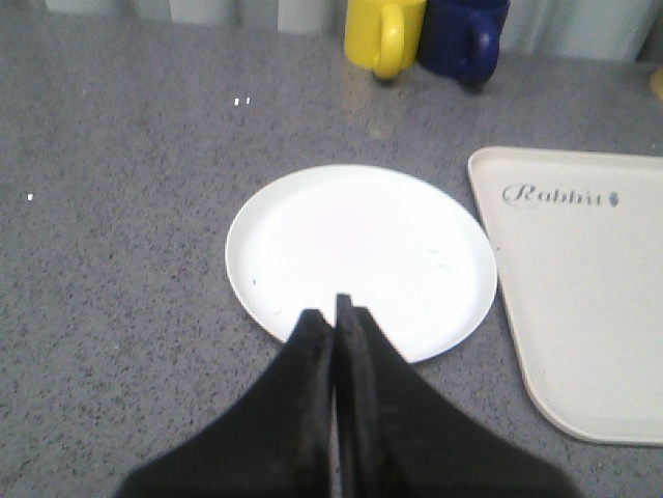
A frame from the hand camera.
what depth is the point at [425, 216] at
Options: 39.4cm | 15.2cm | 24.5cm
39.4cm
What's the depth of the point at [356, 221] in this frame?
Options: 68.0cm | 117.6cm | 39.3cm
39.3cm
Would you say the point at [363, 360] sits under 20cm away from the camera?
Options: Yes | No
Yes
Where along the depth axis is the point at [625, 188], counting from the camera?
Options: 69.8cm | 43.8cm
43.8cm
how far away is the point at [356, 221] from the point at [486, 352]
Options: 9.0cm | 13.5cm
13.5cm
